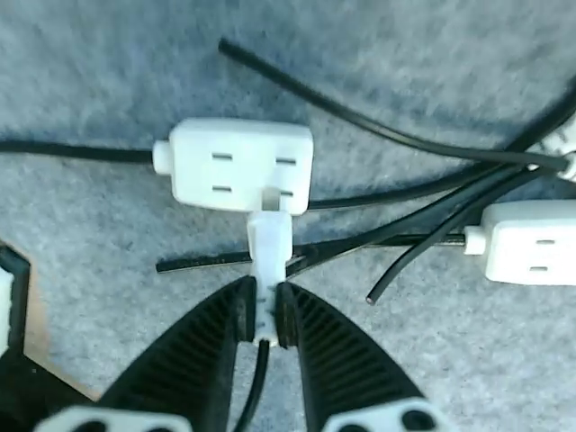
What's the camera depth reading for the surface at 89,164? I need it in centimeters. Digits only.

16.4

quick check: the surface at 195,15 or the surface at 96,278 closer to cam?

surface at 195,15

What's the camera depth reading for the surface at 388,147? I need it in centimeters. Digits only.

16.1

Is the surface at 258,301 farther from the camera than the surface at 265,395? Answer yes or no.

no

Depth estimate for the surface at 51,23, please. I need it in centimeters. Digits only.

14.3

Distance, the surface at 195,15 to the surface at 258,301? I need it in centimeters. Digits only.

10.0

If you stretched a string from the surface at 96,278 straight to the surface at 51,23, how long would it be? I need it in centimeters. Digits only.

10.6

